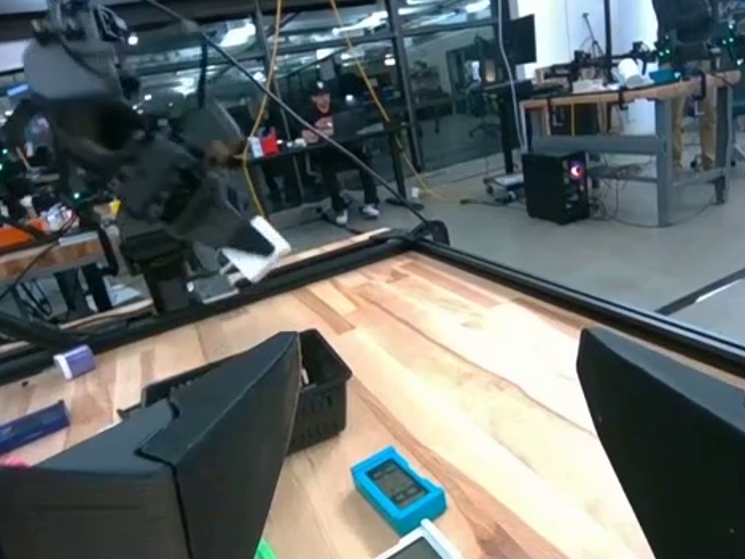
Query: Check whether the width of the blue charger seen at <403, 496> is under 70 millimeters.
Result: Yes.
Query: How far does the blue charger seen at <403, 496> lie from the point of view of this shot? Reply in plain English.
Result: The depth of the blue charger seen at <403, 496> is 325 millimeters.
